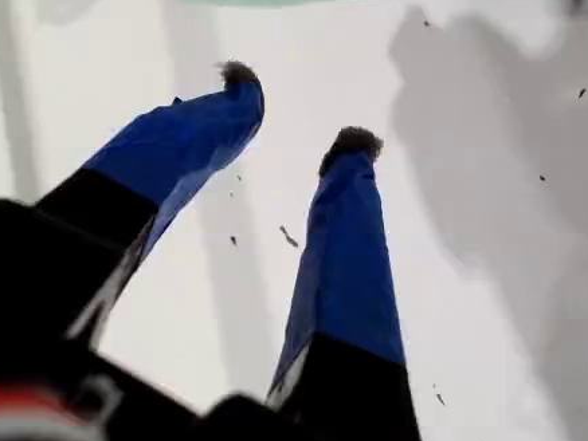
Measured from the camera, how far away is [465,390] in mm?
231

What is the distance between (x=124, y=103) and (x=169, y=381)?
0.149 meters

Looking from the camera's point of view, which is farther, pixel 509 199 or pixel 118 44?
pixel 118 44

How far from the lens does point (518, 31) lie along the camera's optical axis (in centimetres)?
19.1

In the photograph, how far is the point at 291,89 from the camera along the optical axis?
0.842 feet

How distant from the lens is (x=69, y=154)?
37.9 centimetres

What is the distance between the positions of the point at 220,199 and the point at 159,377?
122 mm

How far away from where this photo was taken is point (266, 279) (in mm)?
290

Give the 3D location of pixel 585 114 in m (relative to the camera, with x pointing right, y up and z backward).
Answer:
(0.083, 0.030, -0.183)

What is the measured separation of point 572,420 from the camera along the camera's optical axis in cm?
20.7

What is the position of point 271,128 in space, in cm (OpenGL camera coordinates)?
(-0.9, 3.8, -26.8)

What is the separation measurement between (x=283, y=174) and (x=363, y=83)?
2.17 inches

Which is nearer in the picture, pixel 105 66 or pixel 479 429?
pixel 479 429

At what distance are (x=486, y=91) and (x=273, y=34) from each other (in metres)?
0.094

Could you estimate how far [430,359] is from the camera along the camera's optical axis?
23.7 cm

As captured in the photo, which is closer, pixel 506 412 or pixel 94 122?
pixel 506 412

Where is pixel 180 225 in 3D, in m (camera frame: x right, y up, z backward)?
(-0.055, -0.002, -0.324)

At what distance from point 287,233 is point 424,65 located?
95 mm

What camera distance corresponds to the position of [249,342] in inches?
12.13

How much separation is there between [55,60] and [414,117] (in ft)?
0.772

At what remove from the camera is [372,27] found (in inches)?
8.88
